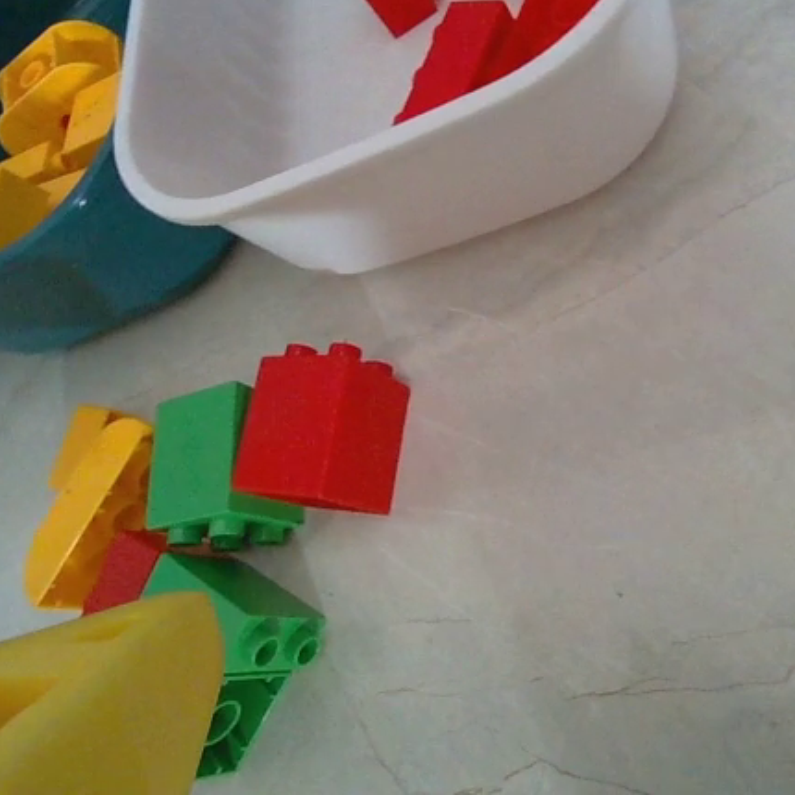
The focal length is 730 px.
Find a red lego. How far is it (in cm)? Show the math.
Pixel: (324, 426)
Endpoints: (309, 506), (336, 343)
Span in pixels = sqrt((336 - 309)^2 + (506 - 343)^2) = 165 px
True span ≈ 4.4 cm
Distance from the camera = focal length * true span / span in pixels = 730 * 4.4 / 165 = 19.5 cm
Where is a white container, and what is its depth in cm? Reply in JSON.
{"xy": [267, 84], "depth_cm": 27.3}
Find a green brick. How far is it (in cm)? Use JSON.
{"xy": [244, 701], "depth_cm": 19.7}
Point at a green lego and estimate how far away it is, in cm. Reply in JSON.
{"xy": [196, 503], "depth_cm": 19.9}
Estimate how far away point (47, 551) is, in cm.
22.0
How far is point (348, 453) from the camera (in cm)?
19.1
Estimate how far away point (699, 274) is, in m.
0.190
